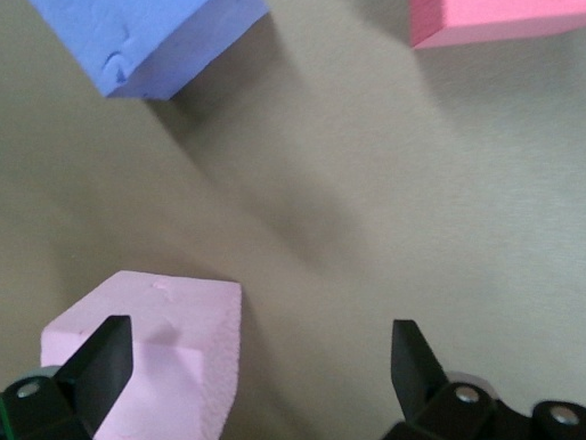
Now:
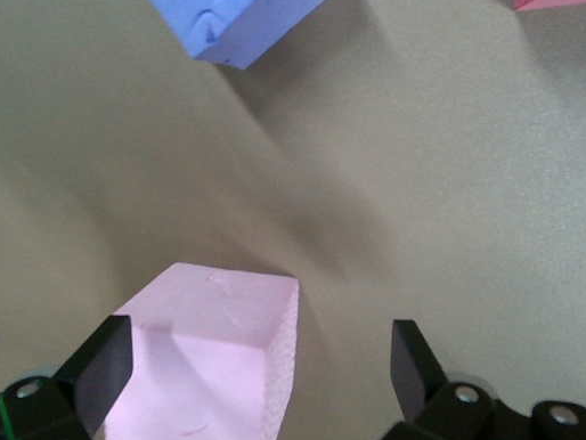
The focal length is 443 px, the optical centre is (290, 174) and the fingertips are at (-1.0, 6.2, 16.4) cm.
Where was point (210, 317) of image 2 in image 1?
[151, 321]
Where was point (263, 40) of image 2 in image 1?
[181, 75]
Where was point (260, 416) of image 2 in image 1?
[198, 416]
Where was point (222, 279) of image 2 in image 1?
[166, 286]
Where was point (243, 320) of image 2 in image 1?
[185, 324]
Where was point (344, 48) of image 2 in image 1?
[261, 81]
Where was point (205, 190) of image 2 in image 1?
[138, 209]
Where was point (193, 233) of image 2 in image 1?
[132, 245]
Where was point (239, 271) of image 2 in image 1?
[183, 278]
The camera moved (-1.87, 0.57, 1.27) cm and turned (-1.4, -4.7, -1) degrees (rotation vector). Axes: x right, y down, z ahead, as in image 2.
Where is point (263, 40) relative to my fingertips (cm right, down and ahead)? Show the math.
Same point in image 1: (181, 75)
Lens distortion: small
Without the rotation = (181, 75) rotated by (1.4, 4.7, 1) degrees = (220, 64)
Disparity in x = 220 − 263 = -43 px
Pixels from centre = 220 − 290 = -70 px
Depth = (focal length × move right − pixels from centre × move ahead) / disparity = (443 × (-1.87) − (-70) × 1.27) / (-43) = (-828.41 − (-88.9)) / (-43) = -739.51 / (-43) = 17.2 cm
Right of the camera = (x − centre x) × depth / focal length = (263 − 290) × 17.2 / 443 = -1.0 cm
Down from the camera = (y − centre y) × depth / focal length = (40 − 174) × 17.2 / 443 = -5.2 cm
From the fingertips = (right, down, depth) − fingertips = (-1.0, -5.2, 17.2) − (-1.0, 6.2, 16.4) = (0.0, -11.4, 0.8) cm
Would the fingertips close on that exact spot? no
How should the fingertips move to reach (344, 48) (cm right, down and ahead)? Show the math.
Same point in image 1: (261, 81)
Lens distortion: small
Without the rotation = (261, 81) rotated by (1.4, 4.7, 1) degrees = (299, 70)
Disparity in x = 299 − 344 = -45 px
Pixels from centre = 299 − 290 = 9 px
Depth = (focal length × move right − pixels from centre × move ahead) / disparity = (443 × (-1.87) − 9 × 1.27) / (-45) = (-828.41 − 11.43) / (-45) = -839.84 / (-45) = 18.7 cm
Right of the camera = (x − centre x) × depth / focal length = (344 − 290) × 18.7 / 443 = 2.3 cm
Down from the camera = (y − centre y) × depth / focal length = (48 − 174) × 18.7 / 443 = -5.3 cm
From the fingertips = (right, down, depth) − fingertips = (2.3, -5.3, 18.7) − (-1.0, 6.2, 16.4) = (3.3, -11.5, 2.3) cm
Would the fingertips close on that exact spot? no
